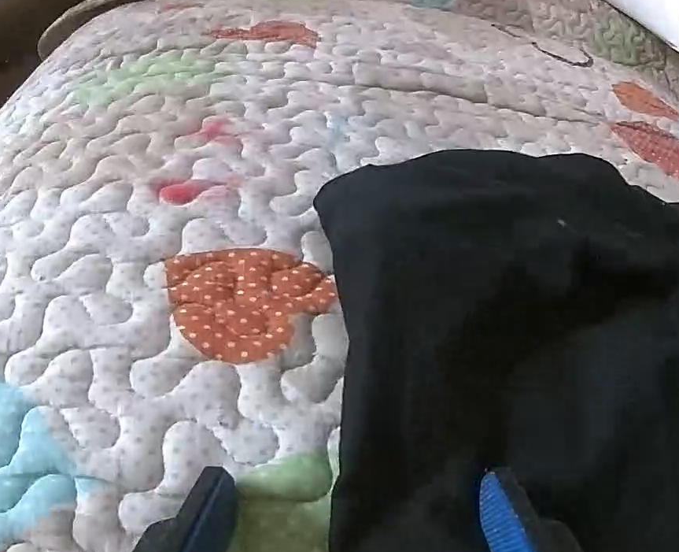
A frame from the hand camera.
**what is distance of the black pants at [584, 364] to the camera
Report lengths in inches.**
5.0 in

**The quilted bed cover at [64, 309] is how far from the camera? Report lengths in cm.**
14.9 cm

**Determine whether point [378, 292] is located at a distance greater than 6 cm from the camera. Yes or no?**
yes

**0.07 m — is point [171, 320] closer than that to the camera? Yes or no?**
no

